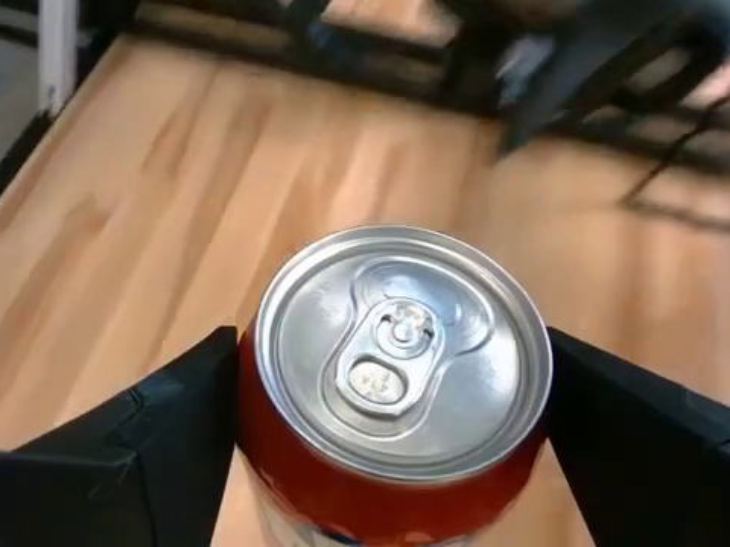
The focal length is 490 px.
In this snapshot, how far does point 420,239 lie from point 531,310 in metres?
0.026

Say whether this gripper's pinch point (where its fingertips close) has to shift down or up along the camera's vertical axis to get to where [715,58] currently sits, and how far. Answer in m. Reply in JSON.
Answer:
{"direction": "up", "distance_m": 0.093}

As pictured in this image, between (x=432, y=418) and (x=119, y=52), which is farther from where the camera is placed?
(x=119, y=52)

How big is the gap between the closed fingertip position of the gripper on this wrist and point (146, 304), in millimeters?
319

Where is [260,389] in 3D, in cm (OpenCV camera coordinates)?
(-1.7, 1.9, 8.2)

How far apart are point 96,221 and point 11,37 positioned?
25.0 centimetres

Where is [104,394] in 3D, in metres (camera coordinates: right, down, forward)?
(-0.185, 0.086, 0.346)

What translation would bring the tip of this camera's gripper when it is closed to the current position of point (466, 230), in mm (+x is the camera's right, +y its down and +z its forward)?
(77, -54, 309)

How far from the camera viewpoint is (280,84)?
0.478 m

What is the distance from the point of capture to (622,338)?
385mm

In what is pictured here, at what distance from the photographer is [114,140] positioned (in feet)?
1.442

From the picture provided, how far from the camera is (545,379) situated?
87 millimetres

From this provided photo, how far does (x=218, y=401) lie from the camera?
0.275ft

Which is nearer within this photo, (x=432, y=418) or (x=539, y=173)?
(x=432, y=418)

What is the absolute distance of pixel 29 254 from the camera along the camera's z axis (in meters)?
0.387

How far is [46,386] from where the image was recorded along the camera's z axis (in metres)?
0.345

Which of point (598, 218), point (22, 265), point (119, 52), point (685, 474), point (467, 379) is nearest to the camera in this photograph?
point (685, 474)

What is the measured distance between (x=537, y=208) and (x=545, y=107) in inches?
11.69

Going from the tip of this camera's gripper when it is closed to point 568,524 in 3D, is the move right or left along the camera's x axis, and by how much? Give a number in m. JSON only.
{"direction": "right", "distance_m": 0.125}

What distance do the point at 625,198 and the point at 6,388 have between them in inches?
20.39

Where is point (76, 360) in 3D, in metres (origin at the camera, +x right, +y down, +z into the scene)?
(-0.210, 0.064, 0.354)

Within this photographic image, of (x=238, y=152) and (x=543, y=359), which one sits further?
(x=238, y=152)

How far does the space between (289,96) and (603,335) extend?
348mm

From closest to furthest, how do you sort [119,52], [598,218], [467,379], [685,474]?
1. [685,474]
2. [467,379]
3. [598,218]
4. [119,52]

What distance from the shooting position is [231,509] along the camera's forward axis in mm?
320

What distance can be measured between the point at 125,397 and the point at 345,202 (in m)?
0.362

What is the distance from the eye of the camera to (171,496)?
0.224 ft
